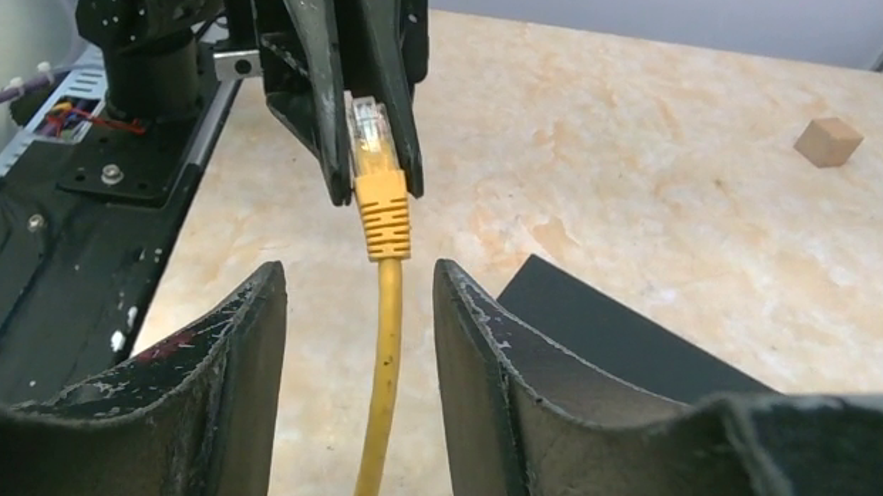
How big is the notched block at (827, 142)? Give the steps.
Real span ≈ 4.0 cm
Edges: (813, 162), (843, 122)
Span in the image = √((843 - 813)² + (162 - 122)²) = 50 px
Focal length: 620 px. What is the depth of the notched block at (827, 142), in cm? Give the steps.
Distance from the camera = focal length · real span / span in the image = 620 · 4.0 / 50 = 49.6 cm
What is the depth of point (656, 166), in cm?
49.3
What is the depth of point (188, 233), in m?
0.382
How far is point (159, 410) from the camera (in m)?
0.067
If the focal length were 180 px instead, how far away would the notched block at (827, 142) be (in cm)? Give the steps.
Distance from the camera = focal length · real span / span in the image = 180 · 4.0 / 50 = 14.4 cm
